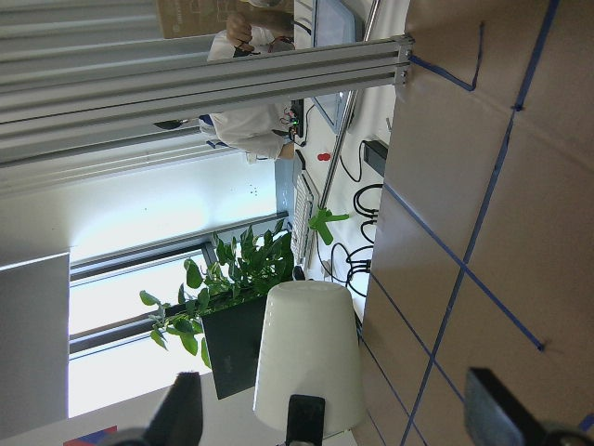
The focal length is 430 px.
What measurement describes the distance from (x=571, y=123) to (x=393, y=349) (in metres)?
0.660

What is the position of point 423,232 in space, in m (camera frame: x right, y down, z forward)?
(0.212, 0.017, 0.734)

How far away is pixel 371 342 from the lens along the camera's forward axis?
42.27 inches

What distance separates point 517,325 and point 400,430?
1.932 ft

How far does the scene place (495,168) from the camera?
1.790 ft

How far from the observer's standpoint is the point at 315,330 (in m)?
0.310

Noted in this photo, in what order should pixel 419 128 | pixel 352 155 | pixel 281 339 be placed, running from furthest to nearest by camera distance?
pixel 352 155 → pixel 419 128 → pixel 281 339

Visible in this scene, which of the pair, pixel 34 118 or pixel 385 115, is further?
pixel 385 115

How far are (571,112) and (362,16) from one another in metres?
0.570

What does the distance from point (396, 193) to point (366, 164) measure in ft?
0.857

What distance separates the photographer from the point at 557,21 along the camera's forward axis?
421mm

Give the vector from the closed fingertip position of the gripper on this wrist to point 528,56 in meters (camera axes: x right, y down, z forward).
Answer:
(0.234, -0.236, 0.300)

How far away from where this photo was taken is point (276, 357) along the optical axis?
31.0 cm

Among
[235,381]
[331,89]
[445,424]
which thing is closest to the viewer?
[331,89]

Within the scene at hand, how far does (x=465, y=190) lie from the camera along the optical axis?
0.608 m

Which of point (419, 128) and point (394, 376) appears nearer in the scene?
point (419, 128)

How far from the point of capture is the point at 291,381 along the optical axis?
299 millimetres

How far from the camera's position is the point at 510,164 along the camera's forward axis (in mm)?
520

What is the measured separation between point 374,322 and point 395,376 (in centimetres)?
12.8

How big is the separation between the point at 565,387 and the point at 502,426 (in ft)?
1.654

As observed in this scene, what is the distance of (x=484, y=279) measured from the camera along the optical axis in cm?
61.4

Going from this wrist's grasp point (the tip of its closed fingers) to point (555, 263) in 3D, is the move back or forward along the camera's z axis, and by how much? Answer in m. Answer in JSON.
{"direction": "forward", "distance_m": 0.332}

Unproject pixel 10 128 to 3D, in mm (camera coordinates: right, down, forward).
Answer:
(-333, -109, 496)

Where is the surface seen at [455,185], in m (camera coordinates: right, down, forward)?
(0.227, -0.055, 0.627)

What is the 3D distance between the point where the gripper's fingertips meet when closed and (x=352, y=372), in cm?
16.6

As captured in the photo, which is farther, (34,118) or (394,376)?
(394,376)

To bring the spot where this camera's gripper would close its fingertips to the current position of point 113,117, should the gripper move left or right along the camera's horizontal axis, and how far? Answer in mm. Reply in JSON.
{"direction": "left", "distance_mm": 242}
